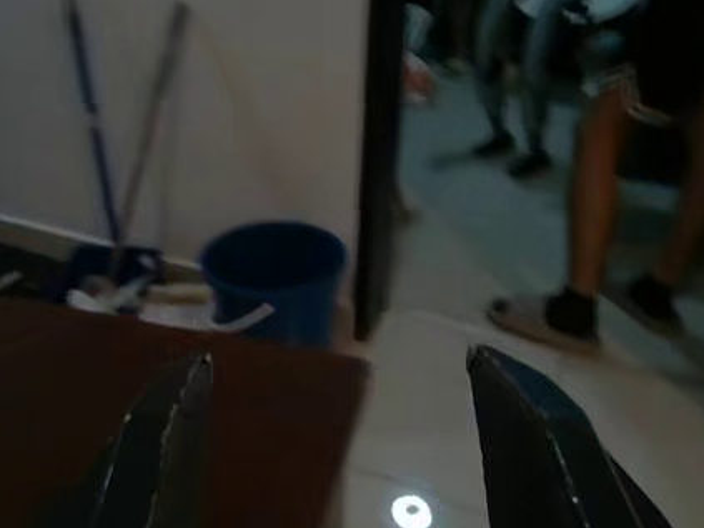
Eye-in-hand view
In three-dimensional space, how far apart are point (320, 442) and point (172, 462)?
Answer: 31.0 centimetres or so.
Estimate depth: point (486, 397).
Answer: 10.8 centimetres or so.
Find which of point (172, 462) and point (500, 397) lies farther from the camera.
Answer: The more distant is point (500, 397).
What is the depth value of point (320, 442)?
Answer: Roughly 38.1 centimetres.
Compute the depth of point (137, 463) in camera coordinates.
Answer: That's 7.8 centimetres.
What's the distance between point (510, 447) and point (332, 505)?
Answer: roughly 27.5 centimetres
